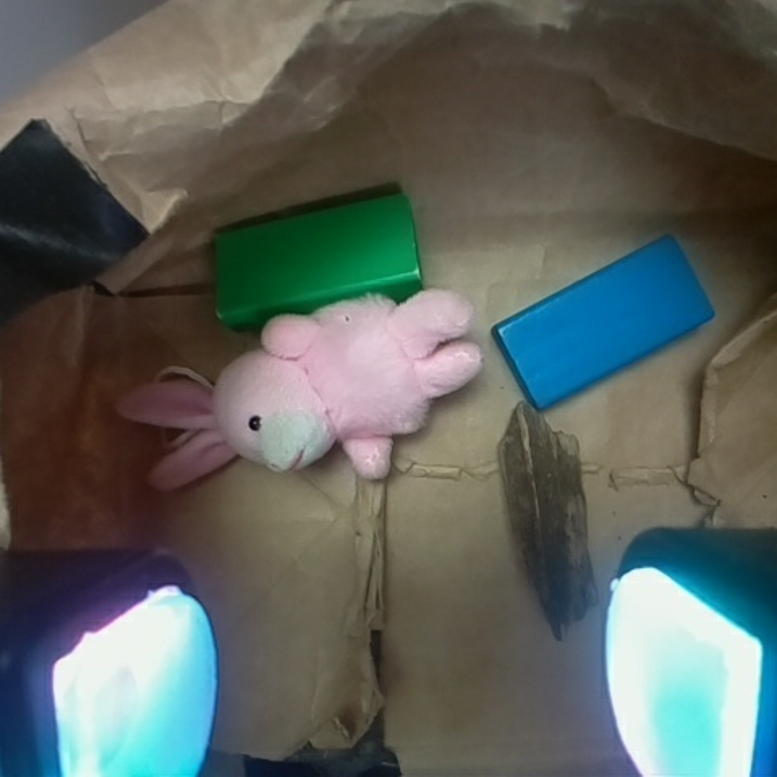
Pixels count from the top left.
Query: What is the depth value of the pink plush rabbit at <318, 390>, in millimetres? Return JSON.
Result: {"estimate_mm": 148}
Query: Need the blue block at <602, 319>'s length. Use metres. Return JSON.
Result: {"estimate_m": 0.063}
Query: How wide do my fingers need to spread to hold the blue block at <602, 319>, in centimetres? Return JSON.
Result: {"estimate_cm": 2.9}
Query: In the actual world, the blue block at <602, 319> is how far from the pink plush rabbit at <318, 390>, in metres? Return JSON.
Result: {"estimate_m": 0.088}
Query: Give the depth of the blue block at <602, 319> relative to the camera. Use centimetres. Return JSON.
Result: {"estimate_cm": 16.0}
